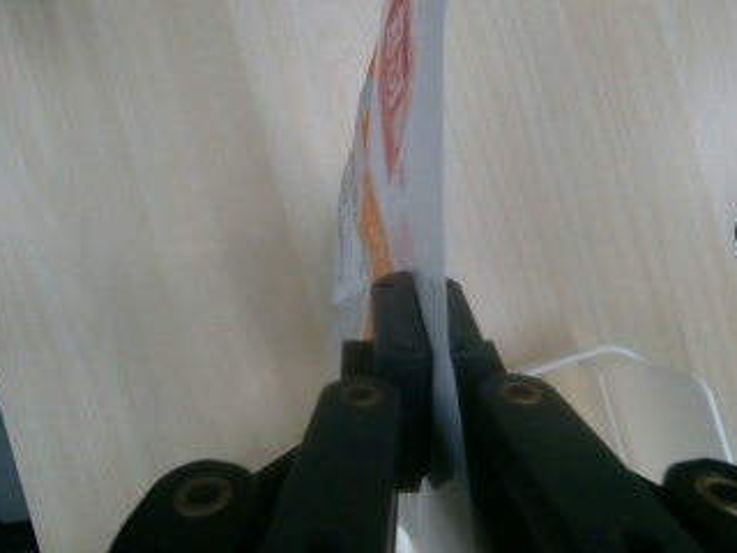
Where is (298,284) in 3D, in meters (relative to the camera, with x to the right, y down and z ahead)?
(-0.044, 0.005, 0.311)

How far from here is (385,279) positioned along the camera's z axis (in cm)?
11.2

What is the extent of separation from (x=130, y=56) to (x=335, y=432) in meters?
0.319

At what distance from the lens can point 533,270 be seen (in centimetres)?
32.9

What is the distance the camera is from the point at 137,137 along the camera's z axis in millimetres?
303

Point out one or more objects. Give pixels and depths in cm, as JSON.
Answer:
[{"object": "thin pouch", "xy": [418, 139], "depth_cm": 9.1}]

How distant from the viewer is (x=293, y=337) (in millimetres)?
310

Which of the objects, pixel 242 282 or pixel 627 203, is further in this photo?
pixel 627 203

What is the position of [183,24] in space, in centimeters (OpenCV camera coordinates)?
(-11.5, -15.7, 30.9)

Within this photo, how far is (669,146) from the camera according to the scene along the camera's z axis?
34.4 cm

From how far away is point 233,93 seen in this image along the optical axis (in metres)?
0.311

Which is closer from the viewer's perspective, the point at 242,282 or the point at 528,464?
the point at 528,464

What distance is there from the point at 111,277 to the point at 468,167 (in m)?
0.233

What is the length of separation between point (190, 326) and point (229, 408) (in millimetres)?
56

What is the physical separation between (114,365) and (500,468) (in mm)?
290

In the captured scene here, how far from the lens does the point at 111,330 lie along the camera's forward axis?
0.298 meters

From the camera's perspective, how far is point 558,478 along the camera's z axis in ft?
0.182

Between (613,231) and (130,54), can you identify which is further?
(613,231)
